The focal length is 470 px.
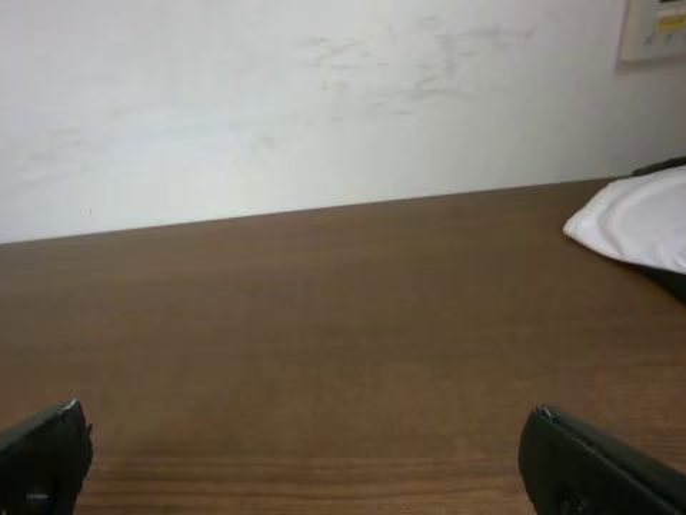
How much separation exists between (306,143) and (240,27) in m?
0.154

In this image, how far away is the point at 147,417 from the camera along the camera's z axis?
0.329 m

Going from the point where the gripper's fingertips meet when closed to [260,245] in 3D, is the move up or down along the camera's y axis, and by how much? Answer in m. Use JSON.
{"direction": "up", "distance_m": 0.049}

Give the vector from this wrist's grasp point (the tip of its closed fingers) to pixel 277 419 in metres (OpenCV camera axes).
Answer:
(-0.037, 0.077, 0.223)

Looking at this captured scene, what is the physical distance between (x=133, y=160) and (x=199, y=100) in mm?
124

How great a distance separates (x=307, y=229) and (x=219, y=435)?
312mm

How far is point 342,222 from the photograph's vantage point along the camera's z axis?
584 millimetres

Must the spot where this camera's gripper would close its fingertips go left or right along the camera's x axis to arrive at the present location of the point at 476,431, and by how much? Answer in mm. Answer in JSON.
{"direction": "right", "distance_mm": 91}

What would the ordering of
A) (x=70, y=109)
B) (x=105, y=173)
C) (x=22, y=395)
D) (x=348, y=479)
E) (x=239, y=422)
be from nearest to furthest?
(x=348, y=479) < (x=239, y=422) < (x=22, y=395) < (x=70, y=109) < (x=105, y=173)

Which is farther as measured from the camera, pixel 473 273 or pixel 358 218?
pixel 358 218

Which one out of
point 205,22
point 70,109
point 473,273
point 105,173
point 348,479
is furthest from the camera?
point 105,173

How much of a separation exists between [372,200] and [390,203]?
0.026 meters

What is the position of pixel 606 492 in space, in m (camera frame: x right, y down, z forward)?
(0.040, 0.036, 0.073)

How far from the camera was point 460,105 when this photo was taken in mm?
573

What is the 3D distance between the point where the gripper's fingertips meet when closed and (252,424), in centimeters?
24.2

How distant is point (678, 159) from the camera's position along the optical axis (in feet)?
1.930

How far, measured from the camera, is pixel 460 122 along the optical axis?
583mm

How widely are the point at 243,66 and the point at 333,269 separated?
10.56 inches

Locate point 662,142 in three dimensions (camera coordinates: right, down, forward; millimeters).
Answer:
(394, -143, 603)

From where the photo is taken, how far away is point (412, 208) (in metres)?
0.601

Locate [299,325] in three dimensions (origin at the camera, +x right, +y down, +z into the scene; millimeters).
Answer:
(-39, 60, 410)

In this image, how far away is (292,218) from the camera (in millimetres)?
613

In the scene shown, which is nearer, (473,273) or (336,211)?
(473,273)

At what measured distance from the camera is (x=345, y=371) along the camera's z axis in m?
0.354

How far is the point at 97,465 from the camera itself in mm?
295

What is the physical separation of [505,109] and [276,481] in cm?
49.4
